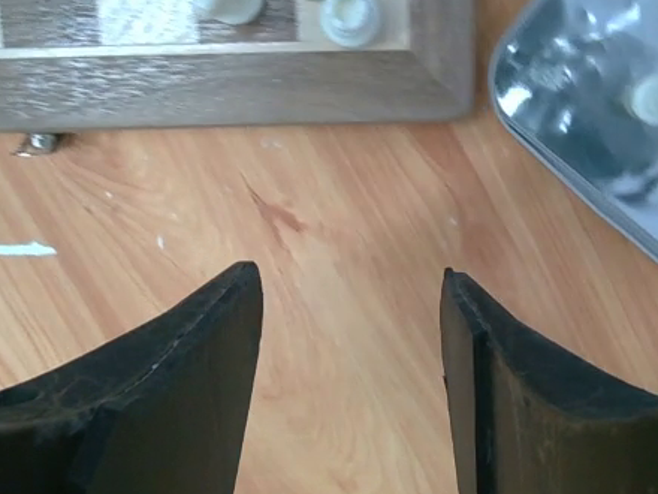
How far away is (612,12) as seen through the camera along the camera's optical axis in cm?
20.1

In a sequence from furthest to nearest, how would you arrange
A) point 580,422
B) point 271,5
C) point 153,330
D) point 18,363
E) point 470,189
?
point 18,363 > point 470,189 > point 271,5 > point 153,330 > point 580,422

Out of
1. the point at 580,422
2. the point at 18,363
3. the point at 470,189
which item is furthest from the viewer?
the point at 18,363

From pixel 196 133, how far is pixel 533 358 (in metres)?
0.168

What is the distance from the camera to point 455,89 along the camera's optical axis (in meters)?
0.207

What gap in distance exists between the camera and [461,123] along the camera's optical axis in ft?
0.722

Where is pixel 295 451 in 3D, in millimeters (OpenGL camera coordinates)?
(-12, -79, -257)

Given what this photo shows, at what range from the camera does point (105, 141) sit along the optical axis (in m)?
0.231

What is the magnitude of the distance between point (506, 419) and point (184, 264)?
0.594 ft

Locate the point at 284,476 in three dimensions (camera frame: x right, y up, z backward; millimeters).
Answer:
(-17, -89, -260)

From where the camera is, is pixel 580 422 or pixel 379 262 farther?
pixel 379 262

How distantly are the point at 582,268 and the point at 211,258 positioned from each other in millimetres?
136

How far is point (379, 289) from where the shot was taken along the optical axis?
0.238m

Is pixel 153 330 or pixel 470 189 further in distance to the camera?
pixel 470 189

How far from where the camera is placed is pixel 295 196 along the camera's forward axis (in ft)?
0.758

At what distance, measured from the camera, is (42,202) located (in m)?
0.239

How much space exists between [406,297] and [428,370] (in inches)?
1.20

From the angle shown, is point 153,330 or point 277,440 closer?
point 153,330

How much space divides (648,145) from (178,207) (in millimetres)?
166

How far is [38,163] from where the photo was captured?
0.772 feet

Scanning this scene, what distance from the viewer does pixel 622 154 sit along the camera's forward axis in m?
0.210

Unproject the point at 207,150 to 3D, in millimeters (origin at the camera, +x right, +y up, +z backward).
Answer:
(-43, 35, -229)

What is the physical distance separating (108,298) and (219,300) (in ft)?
0.450
